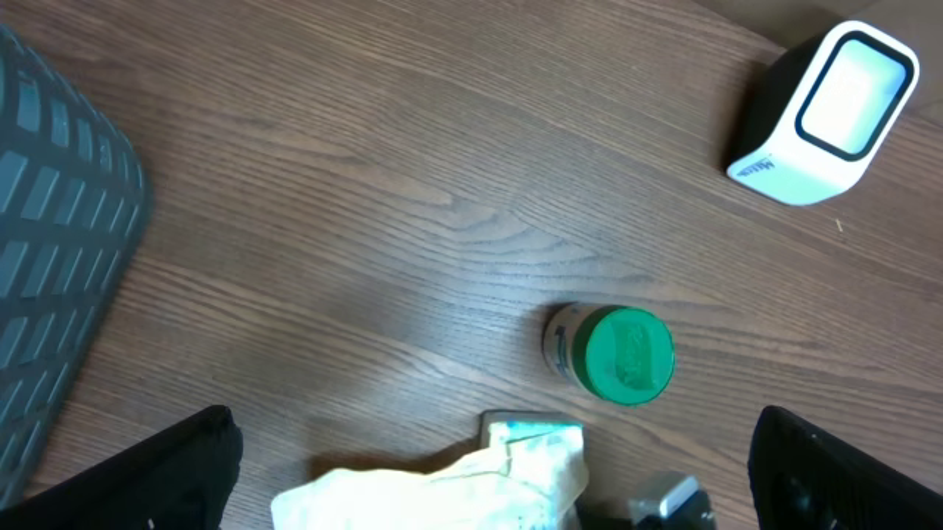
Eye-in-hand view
Question: hmm, the grey basket seen at (x=74, y=181)... left of my hand or right?
Answer: left

Question: Camera frame question: should the TCP go up or down to point at the grey basket seen at (x=74, y=181)?
Answer: up

Question: how far ahead along the gripper direction is the grey basket seen at (x=74, y=181)
No need to be exact.
Answer: 15 cm

